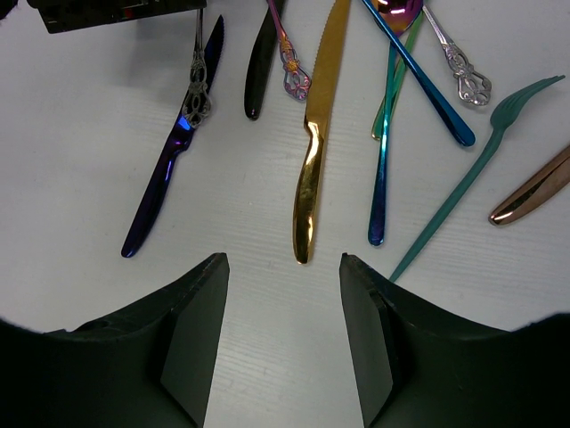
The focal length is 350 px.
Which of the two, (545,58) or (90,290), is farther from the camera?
(90,290)

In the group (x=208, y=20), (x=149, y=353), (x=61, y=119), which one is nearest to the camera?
(x=149, y=353)

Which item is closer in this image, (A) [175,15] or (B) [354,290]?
(B) [354,290]

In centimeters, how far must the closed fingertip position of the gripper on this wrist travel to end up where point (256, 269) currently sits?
11.9

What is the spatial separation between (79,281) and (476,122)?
1.101 ft

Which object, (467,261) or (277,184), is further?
(277,184)

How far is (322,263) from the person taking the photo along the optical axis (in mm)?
254

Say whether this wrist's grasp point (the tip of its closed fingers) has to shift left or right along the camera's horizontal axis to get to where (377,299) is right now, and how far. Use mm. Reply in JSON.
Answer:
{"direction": "right", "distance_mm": 25}

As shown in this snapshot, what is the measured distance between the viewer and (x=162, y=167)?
0.936 feet

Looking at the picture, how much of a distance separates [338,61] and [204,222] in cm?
15.9

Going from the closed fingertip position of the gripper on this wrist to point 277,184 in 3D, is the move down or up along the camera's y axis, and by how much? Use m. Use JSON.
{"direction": "up", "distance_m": 0.042}

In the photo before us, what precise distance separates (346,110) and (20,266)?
1.037 feet

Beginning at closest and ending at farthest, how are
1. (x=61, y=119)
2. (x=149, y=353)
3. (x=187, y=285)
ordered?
(x=149, y=353) < (x=187, y=285) < (x=61, y=119)

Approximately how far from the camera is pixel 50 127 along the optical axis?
320mm

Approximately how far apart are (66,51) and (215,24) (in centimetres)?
15.1

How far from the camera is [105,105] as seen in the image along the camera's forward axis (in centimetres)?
30.8

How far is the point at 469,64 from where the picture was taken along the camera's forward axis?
0.789 ft

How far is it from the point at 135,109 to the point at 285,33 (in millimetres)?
141

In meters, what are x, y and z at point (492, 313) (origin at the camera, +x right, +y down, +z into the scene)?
(0.137, 0.066, 0.227)

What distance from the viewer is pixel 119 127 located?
0.993 feet

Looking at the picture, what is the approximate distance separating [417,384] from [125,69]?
33.3 centimetres

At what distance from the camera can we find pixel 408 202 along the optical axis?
24.4 centimetres

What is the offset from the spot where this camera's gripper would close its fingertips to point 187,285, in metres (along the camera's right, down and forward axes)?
(-0.028, 0.001, -0.045)

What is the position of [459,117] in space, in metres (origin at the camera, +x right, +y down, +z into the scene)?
(0.121, -0.065, 0.238)

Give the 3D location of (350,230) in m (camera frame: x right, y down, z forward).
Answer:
(0.049, 0.013, 0.252)

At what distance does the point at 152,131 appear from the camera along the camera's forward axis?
0.967 feet

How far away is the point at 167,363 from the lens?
7.7 centimetres
